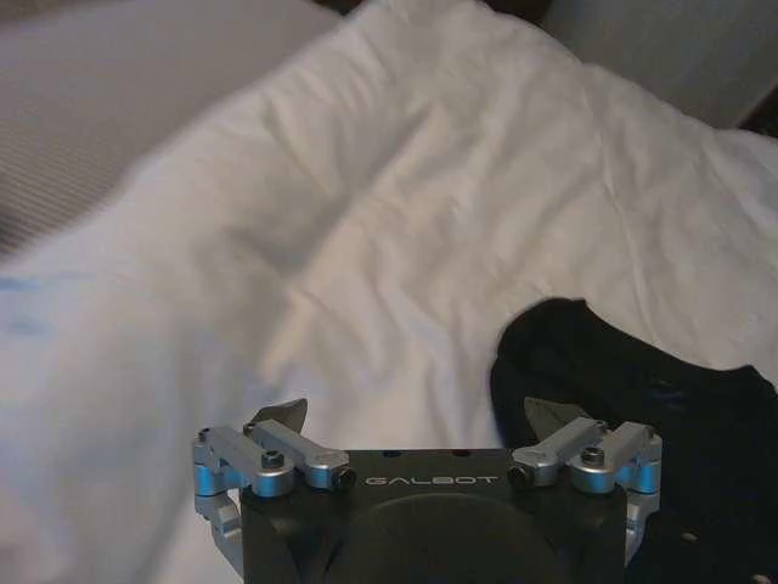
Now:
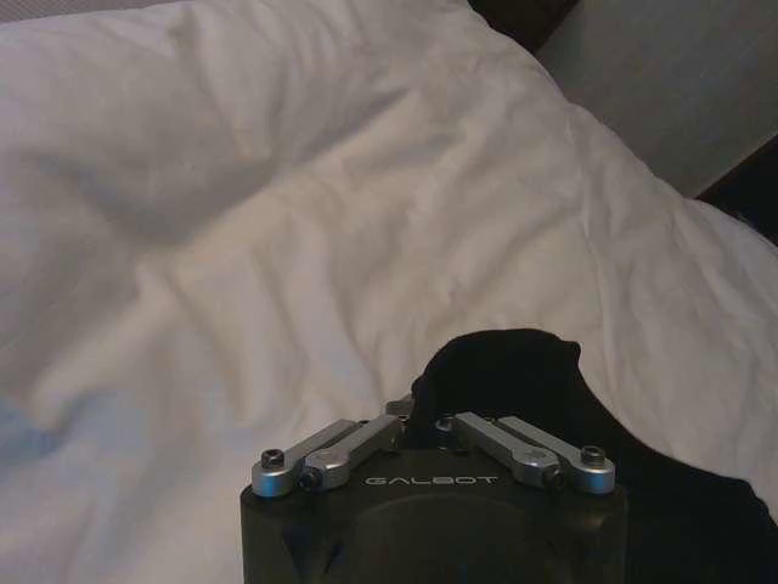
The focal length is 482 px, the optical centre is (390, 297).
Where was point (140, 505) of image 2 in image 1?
[330, 427]
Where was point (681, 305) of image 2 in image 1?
[714, 240]
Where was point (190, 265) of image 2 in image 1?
[314, 281]
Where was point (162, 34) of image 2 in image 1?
[260, 125]
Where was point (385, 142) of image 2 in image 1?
[423, 156]
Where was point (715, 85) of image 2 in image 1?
[742, 1]
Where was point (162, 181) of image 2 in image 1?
[286, 228]
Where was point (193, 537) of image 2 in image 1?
[364, 442]
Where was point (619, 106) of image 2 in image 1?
[640, 47]
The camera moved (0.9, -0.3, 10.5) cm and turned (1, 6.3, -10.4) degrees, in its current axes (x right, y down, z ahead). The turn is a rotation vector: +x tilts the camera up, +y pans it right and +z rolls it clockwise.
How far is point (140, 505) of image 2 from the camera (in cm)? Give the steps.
Match in image 1: (330, 427)
Lens distortion: small
Without the rotation = (330, 427) rotated by (-1, -6.3, 10.4) degrees = (251, 421)
Disparity in x = 251 − 140 = 111 px
Pixels from centre = 251 − 390 = -139 px
Depth = (focal length × move right − pixels from centre × move ahead) ÷ disparity = (482 × 0.9 − (-139) × 10.5) ÷ 111 = (433.8 − (-1459.5)) ÷ 111 = 1893.3 ÷ 111 = 17.1 cm
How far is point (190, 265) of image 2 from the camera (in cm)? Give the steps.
Match in image 1: (314, 281)
Lens distortion: small
Without the rotation = (314, 281) rotated by (-1, -6.3, 10.4) degrees = (262, 270)
Disparity in x = 262 − 190 = 72 px
Pixels from centre = 262 − 390 = -128 px
Depth = (focal length × move right − pixels from centre × move ahead) ÷ disparity = (482 × 0.9 − (-128) × 10.5) ÷ 72 = (433.8 − (-1344)) ÷ 72 = 1777.8 ÷ 72 = 24.7 cm
